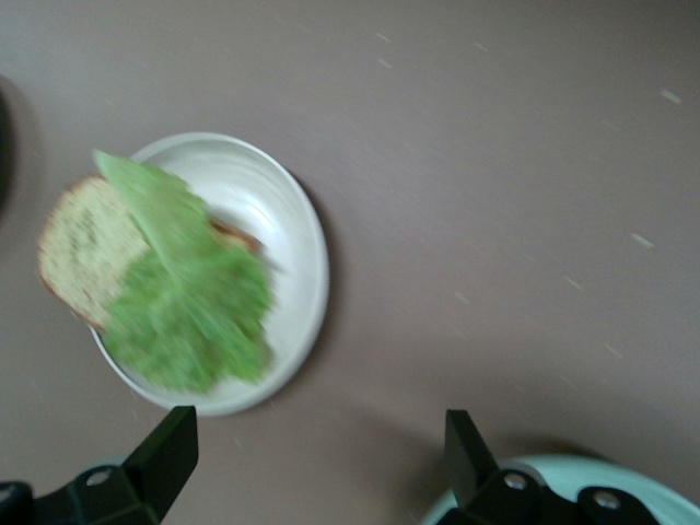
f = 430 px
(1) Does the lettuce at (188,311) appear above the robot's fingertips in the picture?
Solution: Yes.
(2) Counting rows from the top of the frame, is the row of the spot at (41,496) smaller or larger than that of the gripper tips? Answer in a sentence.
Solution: The row number is larger for the spot at (41,496).
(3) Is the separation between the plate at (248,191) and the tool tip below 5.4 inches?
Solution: no
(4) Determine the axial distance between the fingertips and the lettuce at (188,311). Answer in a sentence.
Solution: Along where the gripper points, the separation between its tips and the lettuce at (188,311) is 13.3 centimetres.
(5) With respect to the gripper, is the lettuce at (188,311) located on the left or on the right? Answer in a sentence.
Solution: Horizontally, the lettuce at (188,311) is offset from the gripper to the left.
